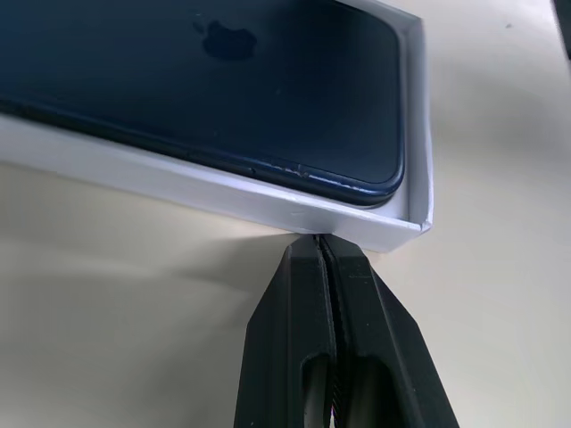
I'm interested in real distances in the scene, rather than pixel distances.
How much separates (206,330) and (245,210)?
0.032 metres

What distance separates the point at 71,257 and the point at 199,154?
0.042 m

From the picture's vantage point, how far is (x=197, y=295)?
90 millimetres

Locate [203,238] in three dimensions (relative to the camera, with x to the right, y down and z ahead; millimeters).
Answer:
(-23, 6, 96)

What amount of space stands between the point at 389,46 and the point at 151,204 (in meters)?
0.099

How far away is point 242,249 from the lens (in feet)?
0.319

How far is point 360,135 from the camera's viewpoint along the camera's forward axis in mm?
100

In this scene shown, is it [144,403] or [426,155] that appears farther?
[426,155]

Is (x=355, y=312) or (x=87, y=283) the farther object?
(x=87, y=283)

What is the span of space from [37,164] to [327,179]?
0.247ft

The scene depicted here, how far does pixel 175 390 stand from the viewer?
0.079 m

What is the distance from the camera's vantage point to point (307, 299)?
0.065m

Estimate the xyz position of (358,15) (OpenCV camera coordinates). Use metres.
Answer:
(0.027, -0.075, 0.128)

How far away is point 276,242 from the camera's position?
9.9cm

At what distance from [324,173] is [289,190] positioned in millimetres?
10

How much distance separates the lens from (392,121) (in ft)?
0.351

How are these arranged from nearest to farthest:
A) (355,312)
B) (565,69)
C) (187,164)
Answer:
(355,312)
(187,164)
(565,69)

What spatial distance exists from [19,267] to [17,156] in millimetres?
28

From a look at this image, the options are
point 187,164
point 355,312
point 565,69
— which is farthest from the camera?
point 565,69

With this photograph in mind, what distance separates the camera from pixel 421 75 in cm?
12.1

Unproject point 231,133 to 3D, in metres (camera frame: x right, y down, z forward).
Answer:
(-0.014, -0.021, 0.087)

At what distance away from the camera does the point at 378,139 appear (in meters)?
0.101
